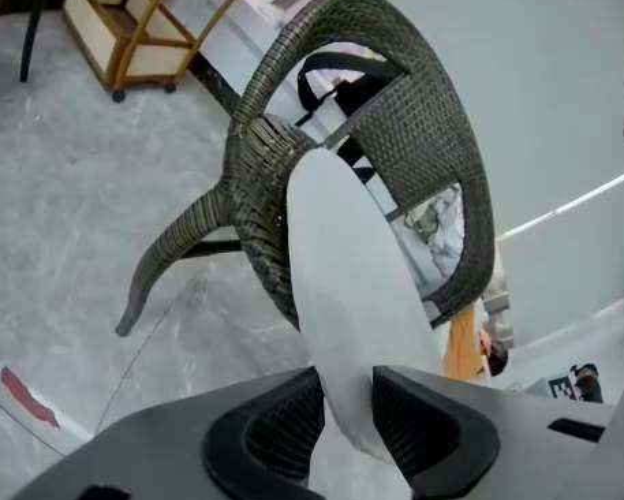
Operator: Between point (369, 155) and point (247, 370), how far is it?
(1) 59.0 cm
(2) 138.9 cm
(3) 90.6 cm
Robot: (1)
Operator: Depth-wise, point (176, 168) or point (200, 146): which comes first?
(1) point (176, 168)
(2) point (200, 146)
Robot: (1)
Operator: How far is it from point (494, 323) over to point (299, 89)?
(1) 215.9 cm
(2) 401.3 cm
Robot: (1)
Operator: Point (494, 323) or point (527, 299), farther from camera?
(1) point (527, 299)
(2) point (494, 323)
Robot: (2)
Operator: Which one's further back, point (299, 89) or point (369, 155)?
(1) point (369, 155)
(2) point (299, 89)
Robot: (2)
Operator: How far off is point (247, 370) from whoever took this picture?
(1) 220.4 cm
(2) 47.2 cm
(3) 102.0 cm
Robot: (2)
